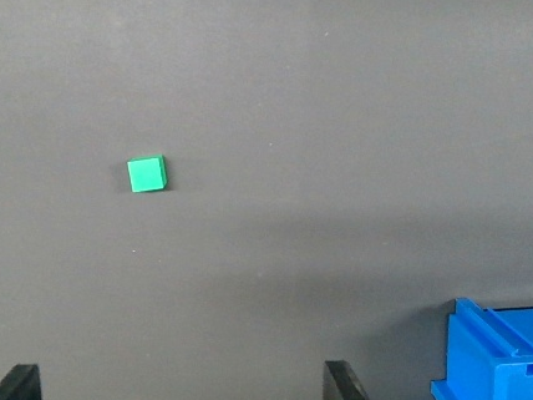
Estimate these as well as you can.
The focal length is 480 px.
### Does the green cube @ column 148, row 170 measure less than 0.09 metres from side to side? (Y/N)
Y

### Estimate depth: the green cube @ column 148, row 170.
Its depth is about 0.560 metres.

